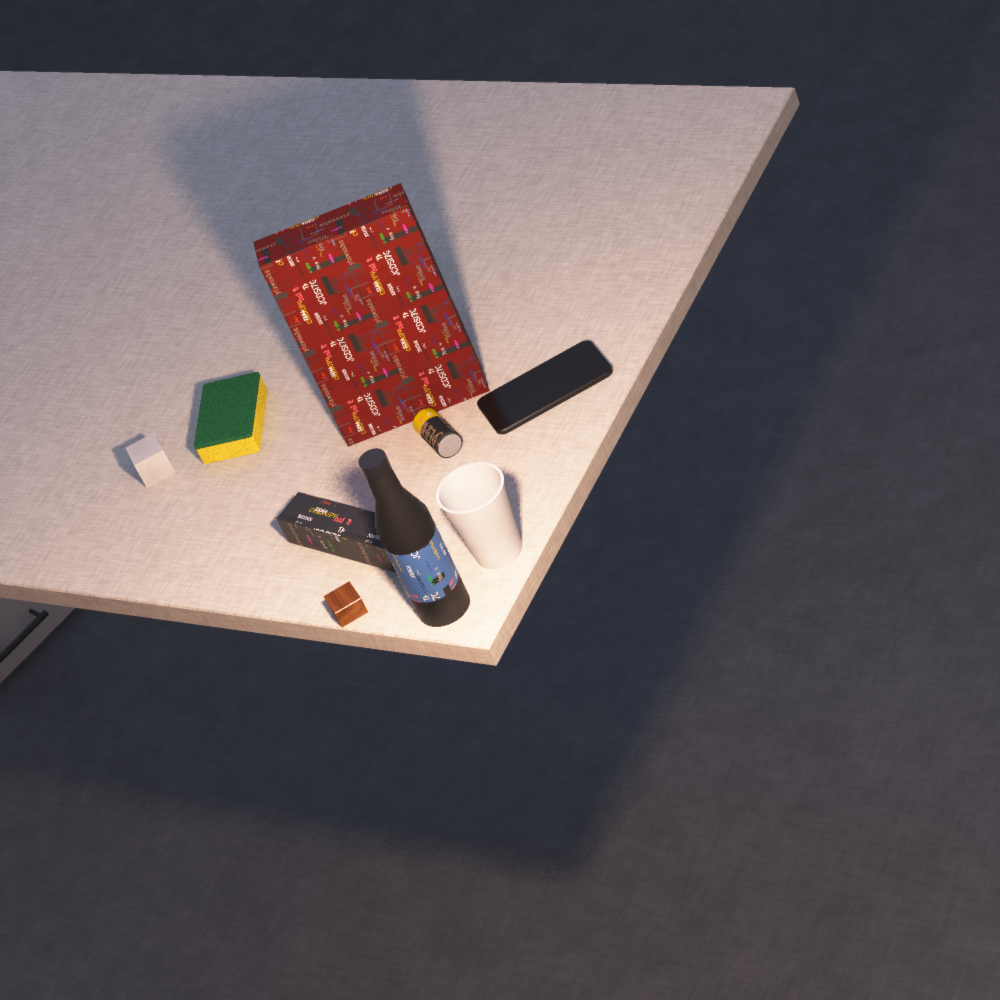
How far away does the cube seen at x=150, y=460 sit from the point where this was shot in m? Answer in JSON.
Answer:
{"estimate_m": 3.49}
In this picture, how far from the camera is the point at x=450, y=493 in m? Answer in JSON.
Answer:
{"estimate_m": 3.20}
Give the depth of the sponge seen at x=231, y=418 relative to the camera. Use m. Answer in JSON.
Answer:
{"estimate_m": 3.50}
I'd like the distance from the camera to the box seen at x=371, y=314. Use m. Answer in JSON.
Answer:
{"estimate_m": 3.33}
Check whether the distance from the camera to the phone seen at x=544, y=387 exceeds 5 meters. Answer in JSON.
Answer:
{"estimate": false}
Compute the depth of the point at x=438, y=432 in camera coordinates. Use m. Answer in JSON.
Answer:
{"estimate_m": 3.36}
Could you estimate how far the point at x=252, y=410 is from the camera in m? Answer in JSON.
Answer:
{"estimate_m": 3.50}
Which has the lower depth value, the point at x=461, y=526 or the point at x=786, y=934? Answer in JSON.
Answer:
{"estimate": "point at x=461, y=526"}
